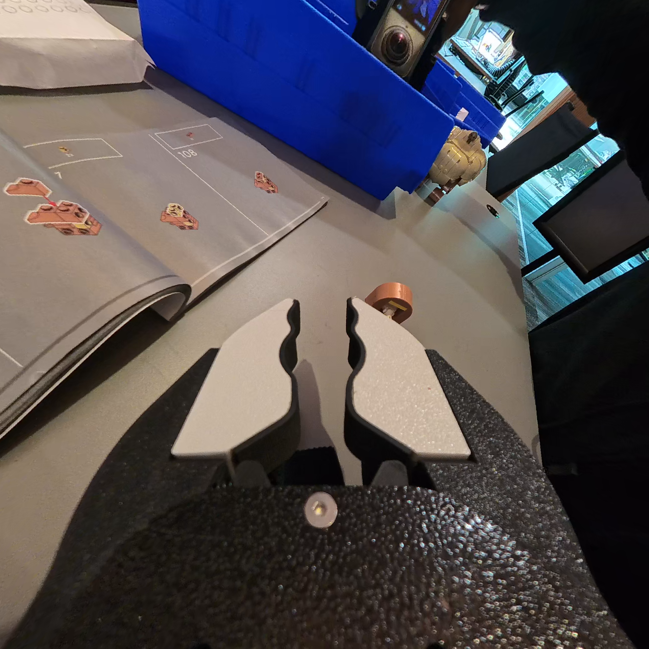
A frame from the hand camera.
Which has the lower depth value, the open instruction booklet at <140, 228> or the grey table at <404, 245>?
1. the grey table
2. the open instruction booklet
2. the open instruction booklet
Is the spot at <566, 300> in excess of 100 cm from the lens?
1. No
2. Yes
2. Yes
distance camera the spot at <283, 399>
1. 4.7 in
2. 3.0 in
2. 3.0 in
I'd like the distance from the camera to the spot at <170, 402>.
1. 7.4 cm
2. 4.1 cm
1. 7.4 cm
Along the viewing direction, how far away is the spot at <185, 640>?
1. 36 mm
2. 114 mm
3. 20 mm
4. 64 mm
1. 36 mm
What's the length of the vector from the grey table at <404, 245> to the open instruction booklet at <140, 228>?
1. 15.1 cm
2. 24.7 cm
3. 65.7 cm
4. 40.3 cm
2. 24.7 cm
